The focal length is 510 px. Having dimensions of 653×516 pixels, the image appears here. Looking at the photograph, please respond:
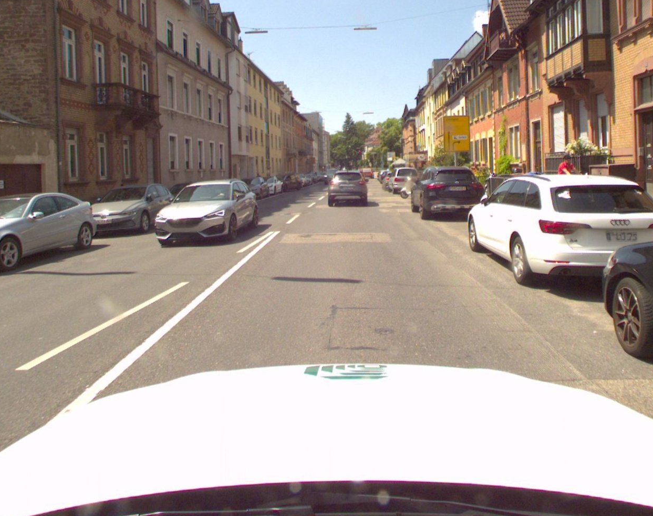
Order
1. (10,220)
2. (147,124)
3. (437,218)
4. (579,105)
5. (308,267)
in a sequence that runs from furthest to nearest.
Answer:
(147,124), (579,105), (437,218), (10,220), (308,267)

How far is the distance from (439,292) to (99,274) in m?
5.93

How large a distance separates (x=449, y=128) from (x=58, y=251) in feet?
73.4

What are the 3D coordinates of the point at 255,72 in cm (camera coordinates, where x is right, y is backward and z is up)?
(-710, -4855, 1819)

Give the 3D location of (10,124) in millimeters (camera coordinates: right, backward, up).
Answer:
(-9595, -15243, 4011)

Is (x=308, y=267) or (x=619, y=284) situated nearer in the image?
(x=619, y=284)

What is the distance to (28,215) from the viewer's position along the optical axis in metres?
10.4

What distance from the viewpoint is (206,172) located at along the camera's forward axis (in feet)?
111

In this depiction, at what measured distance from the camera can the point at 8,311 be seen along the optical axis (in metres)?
6.91

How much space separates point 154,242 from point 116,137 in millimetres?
10621

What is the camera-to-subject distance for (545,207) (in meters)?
6.27

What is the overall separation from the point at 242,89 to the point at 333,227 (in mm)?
31059

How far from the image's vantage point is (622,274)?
422cm

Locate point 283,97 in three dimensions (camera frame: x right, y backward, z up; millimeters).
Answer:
(-5979, -68191, 21873)

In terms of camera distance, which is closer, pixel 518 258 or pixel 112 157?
pixel 518 258

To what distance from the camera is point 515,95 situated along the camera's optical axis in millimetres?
26131

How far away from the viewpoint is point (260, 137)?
167ft

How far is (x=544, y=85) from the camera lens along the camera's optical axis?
21.9 meters

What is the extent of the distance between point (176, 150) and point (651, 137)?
23.0m

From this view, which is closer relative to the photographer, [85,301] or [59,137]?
[85,301]

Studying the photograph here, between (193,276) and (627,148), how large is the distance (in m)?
13.8

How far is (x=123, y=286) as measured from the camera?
7.90 meters

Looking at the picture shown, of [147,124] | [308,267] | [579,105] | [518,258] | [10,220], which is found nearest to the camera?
[518,258]
